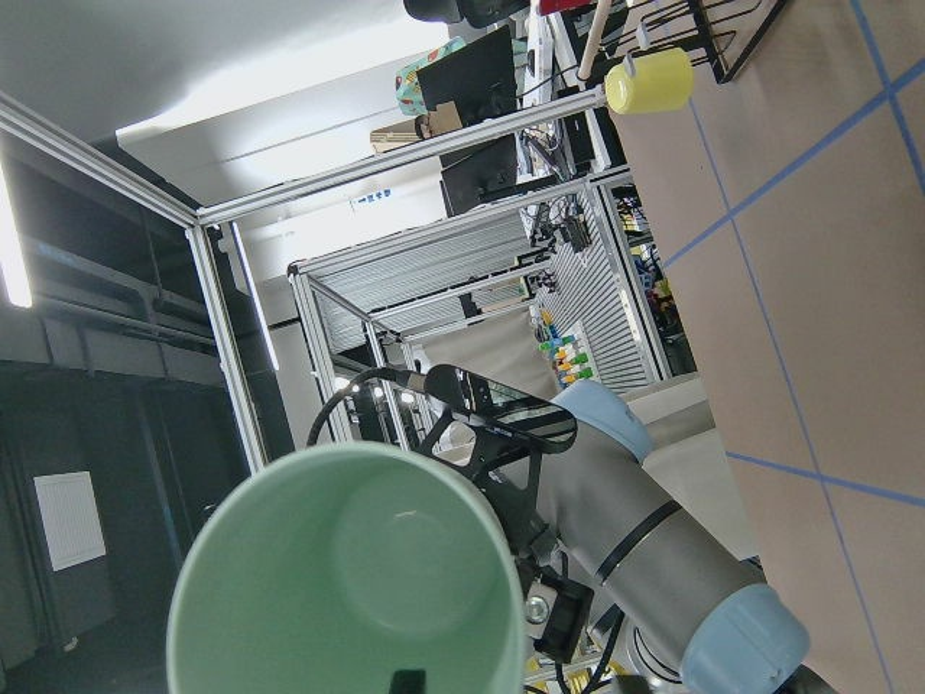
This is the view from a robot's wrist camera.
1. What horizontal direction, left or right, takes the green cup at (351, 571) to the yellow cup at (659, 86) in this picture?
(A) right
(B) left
(A) right
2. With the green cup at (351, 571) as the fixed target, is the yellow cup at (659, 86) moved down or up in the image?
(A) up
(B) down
(B) down
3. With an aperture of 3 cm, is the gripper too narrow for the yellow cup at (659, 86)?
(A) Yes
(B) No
(A) Yes
